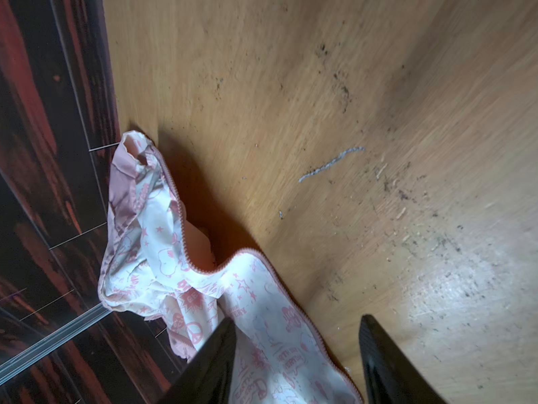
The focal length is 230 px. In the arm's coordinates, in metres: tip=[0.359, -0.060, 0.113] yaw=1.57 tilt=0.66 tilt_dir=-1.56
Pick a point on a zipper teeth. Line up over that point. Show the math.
Zipper teeth: at (253, 251)
Going straight down, the gripper lands at: (377, 218)
Gap right in the picture ≈ -0.132 m
Gap up in the picture ≈ -0.090 m
Picture right, in the arm's axes = (cos(yaw), sin(yaw)) = (cos(1.57), sin(1.57)) = (0.001, 1.000)
Picture up, in the arm's axes = (-sin(yaw), cos(yaw)) = (-1.000, 0.001)
Move = gap right · picture right + gap up · picture up = -0.132 · (0.001, 1.000) + (-0.090) · (-1.000, 0.001) = (0.090, -0.132) m
Target = tip + move = (0.359, -0.060) + (0.090, -0.132) = (0.449, -0.192) m
Length of the move = √(0.090² + (-0.132)²) = 0.160 m
Lined up to begin with (within 0.02 m)? 0.160 ≥ 0.02, so no
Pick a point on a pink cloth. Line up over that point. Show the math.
Pink cloth: at (161, 278)
Going straight down, the gripper lands at: (377, 218)
Gap right in the picture ≈ -0.219 m
Gap up in the picture ≈ -0.122 m
Picture right, in the arm's axes = (cos(yaw), sin(yaw)) = (cos(1.57), sin(1.57)) = (0.001, 1.000)
Picture up, in the arm's axes = (-sin(yaw), cos(yaw)) = (-1.000, 0.001)
Move = gap right · picture right + gap up · picture up = -0.219 · (0.001, 1.000) + (-0.122) · (-1.000, 0.001) = (0.122, -0.219) m
Target = tip + move = (0.359, -0.060) + (0.122, -0.219) = (0.481, -0.279) m
Length of the move = √(0.122² + (-0.219)²) = 0.251 m
Lined up to begin with (within 0.02 m)? 0.251 ≥ 0.02, so no
